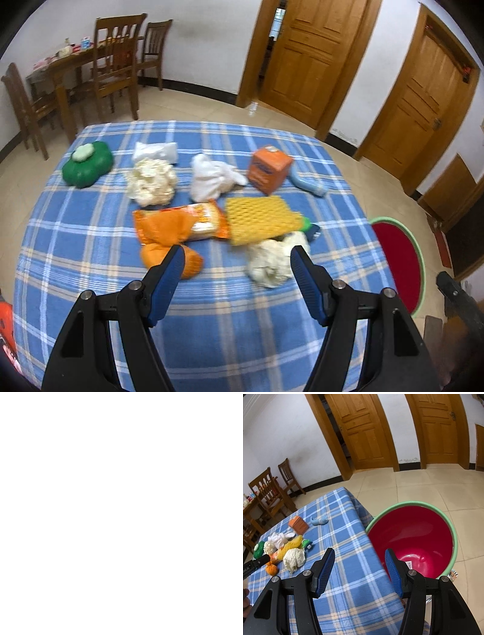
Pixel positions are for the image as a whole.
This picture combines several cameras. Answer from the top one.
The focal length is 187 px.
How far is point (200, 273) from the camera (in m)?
0.18
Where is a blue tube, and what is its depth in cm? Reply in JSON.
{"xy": [307, 185], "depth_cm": 27.9}
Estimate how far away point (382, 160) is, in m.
1.70
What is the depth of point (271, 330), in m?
0.15
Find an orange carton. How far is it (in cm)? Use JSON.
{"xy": [269, 169], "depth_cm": 23.6}
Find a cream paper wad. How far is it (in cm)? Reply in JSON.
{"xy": [272, 262], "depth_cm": 16.6}
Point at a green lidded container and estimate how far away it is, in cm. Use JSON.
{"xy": [87, 164], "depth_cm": 20.1}
